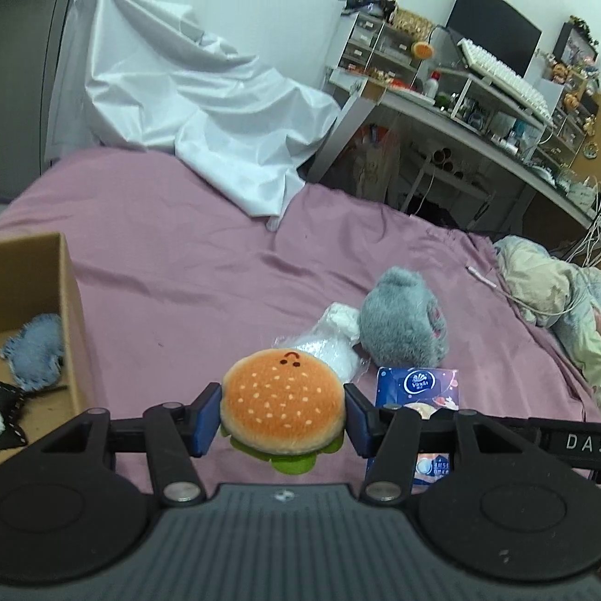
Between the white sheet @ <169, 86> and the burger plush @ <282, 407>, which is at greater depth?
The white sheet.
